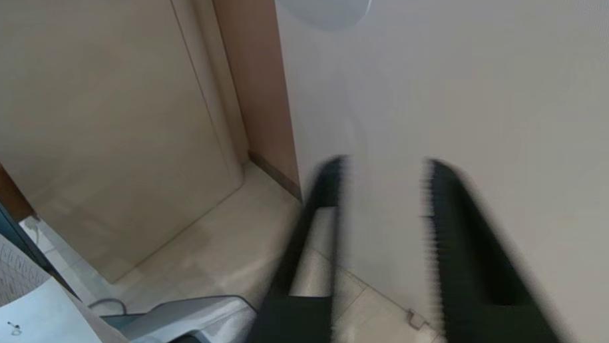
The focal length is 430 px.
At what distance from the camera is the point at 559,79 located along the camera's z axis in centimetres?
35.4

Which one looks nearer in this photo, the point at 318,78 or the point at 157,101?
the point at 318,78

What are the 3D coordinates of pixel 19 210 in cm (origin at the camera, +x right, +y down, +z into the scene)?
(-49.4, 6.9, 78.1)

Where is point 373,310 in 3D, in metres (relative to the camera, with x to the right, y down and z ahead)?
(0.150, 0.309, 0.928)

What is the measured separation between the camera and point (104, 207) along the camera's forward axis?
0.909 metres

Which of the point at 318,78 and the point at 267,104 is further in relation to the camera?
the point at 267,104

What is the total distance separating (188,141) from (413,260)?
22.26 inches

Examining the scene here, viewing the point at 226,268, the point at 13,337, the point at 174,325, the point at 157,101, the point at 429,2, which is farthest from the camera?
the point at 226,268

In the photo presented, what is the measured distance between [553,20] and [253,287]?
0.858m

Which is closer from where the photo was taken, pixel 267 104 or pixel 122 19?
pixel 122 19

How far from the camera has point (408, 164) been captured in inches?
22.57

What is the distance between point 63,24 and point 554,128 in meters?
0.696

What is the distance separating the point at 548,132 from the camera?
1.283 feet

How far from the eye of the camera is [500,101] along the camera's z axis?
408mm

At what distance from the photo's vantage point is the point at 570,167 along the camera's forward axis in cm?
39.8

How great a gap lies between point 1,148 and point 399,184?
621mm

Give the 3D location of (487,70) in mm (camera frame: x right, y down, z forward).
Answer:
(174, -97, 398)

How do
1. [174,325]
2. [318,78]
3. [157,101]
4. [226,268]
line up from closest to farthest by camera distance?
[318,78] < [174,325] < [157,101] < [226,268]

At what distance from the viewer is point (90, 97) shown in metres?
0.777

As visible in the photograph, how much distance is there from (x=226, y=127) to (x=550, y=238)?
0.777m

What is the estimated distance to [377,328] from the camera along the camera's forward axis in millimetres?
906

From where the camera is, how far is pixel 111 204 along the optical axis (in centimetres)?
91.9

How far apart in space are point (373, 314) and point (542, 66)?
699 mm
